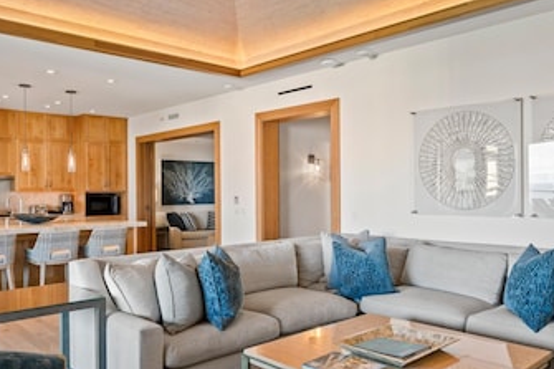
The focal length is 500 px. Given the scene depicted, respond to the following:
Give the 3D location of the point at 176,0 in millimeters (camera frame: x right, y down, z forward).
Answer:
(-927, -1683, 4640)

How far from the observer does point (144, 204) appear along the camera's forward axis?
8944 millimetres

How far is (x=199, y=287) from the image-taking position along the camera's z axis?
3.18m

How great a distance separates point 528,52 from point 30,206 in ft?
26.9

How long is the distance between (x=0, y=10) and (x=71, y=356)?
9.35 feet

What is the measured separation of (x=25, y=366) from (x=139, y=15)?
3580 millimetres

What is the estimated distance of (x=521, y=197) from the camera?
4.13 metres

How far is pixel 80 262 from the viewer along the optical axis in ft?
11.0

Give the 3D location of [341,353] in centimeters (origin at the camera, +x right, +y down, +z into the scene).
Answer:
(33, 87, 258)

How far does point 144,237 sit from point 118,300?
19.3ft

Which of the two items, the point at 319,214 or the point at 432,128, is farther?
the point at 319,214

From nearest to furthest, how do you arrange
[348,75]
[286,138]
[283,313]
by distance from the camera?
[283,313] < [348,75] < [286,138]

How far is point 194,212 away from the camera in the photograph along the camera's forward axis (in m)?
10.3

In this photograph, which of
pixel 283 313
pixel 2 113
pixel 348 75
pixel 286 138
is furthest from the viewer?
pixel 2 113

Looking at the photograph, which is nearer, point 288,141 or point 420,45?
point 420,45

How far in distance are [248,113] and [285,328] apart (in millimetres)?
3627

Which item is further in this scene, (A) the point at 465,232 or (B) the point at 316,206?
(B) the point at 316,206

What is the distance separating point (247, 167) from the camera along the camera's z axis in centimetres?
653

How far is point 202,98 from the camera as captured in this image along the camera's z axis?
23.5ft

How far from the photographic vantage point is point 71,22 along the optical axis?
179 inches

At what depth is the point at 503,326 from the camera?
3.23 m

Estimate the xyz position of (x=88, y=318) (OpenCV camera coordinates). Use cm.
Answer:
(-123, 87, 324)

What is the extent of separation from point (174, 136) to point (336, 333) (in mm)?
5779
